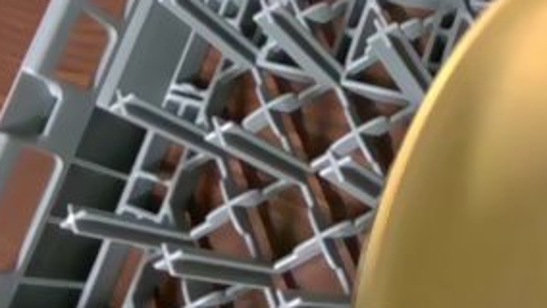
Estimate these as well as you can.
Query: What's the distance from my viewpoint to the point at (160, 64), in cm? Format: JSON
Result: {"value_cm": 35.8}
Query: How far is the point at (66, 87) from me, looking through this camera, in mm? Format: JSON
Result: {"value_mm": 314}
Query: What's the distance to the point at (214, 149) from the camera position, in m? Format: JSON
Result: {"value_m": 0.335}
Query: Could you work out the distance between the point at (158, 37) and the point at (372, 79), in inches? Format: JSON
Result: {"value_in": 4.8}
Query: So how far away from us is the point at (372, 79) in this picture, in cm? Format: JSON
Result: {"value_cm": 31.5}
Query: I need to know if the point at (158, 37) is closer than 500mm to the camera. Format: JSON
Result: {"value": true}
